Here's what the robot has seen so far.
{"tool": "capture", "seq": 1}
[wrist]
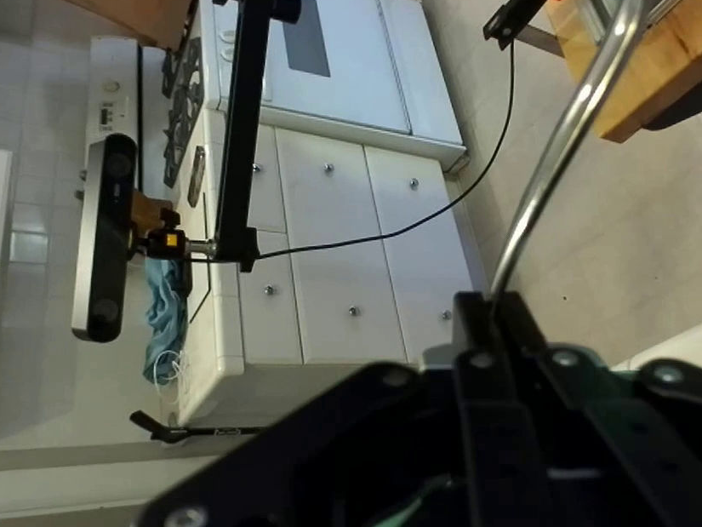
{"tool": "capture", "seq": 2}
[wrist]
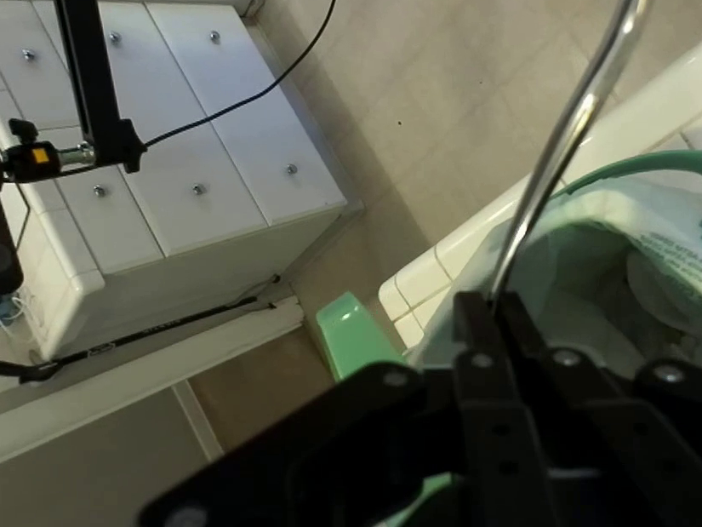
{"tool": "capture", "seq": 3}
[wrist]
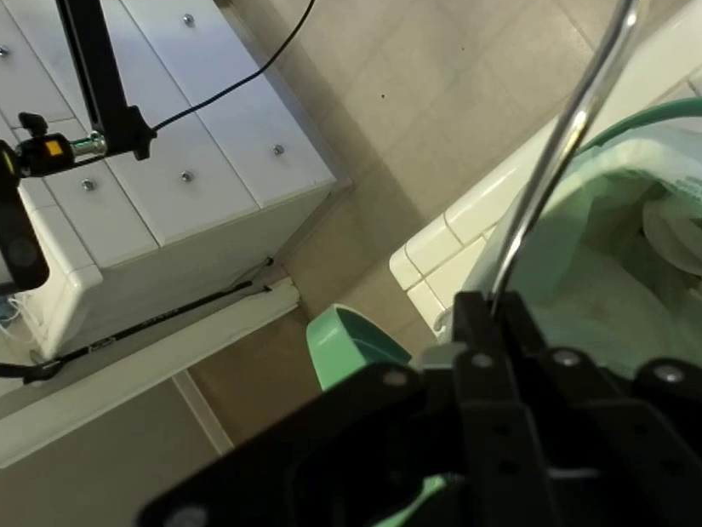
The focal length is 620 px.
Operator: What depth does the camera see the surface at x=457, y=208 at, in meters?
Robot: ~0.62 m
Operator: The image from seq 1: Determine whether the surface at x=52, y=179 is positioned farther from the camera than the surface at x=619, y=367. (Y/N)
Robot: Y
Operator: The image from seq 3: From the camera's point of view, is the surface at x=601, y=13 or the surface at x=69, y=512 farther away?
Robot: the surface at x=69, y=512
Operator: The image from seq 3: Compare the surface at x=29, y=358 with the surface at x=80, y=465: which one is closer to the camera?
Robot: the surface at x=29, y=358
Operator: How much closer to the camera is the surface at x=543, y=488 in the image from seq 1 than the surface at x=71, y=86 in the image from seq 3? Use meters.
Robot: 1.50 m
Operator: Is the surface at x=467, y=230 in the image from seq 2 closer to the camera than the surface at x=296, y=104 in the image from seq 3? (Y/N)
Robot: Y
